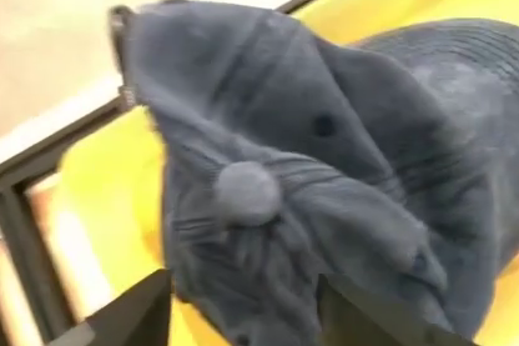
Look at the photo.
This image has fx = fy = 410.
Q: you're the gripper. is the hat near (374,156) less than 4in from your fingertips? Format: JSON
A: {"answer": true}
